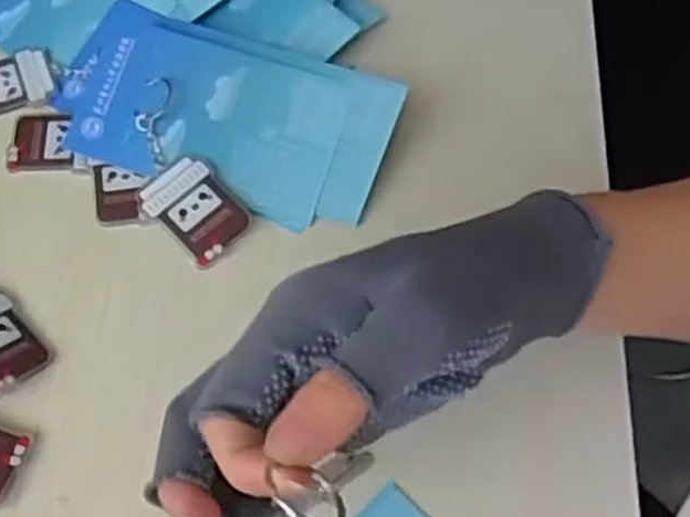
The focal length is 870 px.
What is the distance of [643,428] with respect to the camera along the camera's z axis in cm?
58.1

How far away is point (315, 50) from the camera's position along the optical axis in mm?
478

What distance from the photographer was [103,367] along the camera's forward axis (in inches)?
15.10

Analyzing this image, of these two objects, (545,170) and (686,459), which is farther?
(686,459)

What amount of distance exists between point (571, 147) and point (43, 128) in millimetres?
291

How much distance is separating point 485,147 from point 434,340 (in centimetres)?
26.4

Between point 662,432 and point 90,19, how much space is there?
1.402 feet

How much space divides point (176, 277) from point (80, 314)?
0.049m

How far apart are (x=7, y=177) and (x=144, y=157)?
3.02 inches

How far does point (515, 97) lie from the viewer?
518 mm

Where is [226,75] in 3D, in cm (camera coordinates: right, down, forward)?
(-6.3, -9.6, 44.8)

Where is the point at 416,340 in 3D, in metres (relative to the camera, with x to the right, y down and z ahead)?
(0.019, 0.023, 0.258)

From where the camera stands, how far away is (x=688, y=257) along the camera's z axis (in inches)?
14.29

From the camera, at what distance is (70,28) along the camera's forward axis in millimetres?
484

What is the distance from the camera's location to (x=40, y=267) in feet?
1.337

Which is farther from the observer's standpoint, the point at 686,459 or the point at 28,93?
the point at 686,459

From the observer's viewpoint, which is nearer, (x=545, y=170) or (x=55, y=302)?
(x=55, y=302)

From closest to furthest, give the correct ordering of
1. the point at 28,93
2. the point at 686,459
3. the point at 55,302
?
the point at 55,302
the point at 28,93
the point at 686,459

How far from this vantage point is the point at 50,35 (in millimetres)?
482

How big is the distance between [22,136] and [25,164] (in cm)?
1.9

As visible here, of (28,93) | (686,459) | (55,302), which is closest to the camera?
(55,302)

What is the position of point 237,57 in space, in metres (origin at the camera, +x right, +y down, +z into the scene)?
(-0.057, -0.106, 0.451)

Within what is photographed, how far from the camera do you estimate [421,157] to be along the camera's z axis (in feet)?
1.583
